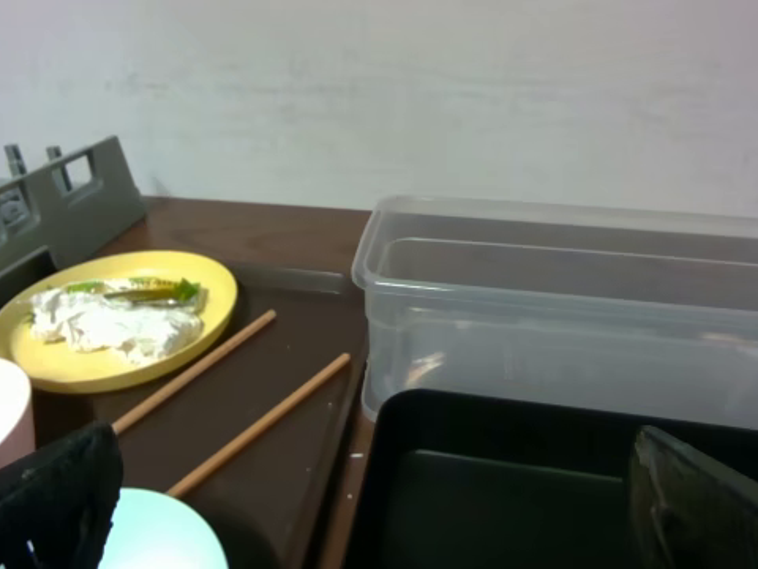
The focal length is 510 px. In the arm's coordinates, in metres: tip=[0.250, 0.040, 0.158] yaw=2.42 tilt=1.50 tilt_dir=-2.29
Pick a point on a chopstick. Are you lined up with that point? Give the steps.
Chopstick: at (313, 384)
Going straight down, the gripper lands: below the image
Offset right in the image: about -0.045 m
Offset up in the image: about 0.211 m
Image right, in the arm's axes = (cos(yaw), sin(yaw)) = (cos(2.42), sin(2.42)) = (-0.751, 0.661)
Image up, in the arm's axes = (-sin(yaw), cos(yaw)) = (-0.661, -0.751)
Move = offset right * image right + offset up * image up = -0.045 * (-0.751, 0.661) + 0.211 * (-0.661, -0.751) = (-0.106, -0.188) m
Goal = tip + move = (0.250, 0.040) + (-0.106, -0.188) = (0.144, -0.148) m
Length of the move = sqrt((-0.106)^2 + (-0.188)^2) = 0.216 m
Lined up (within 0.02 m)? 0.216 >= 0.02, so no
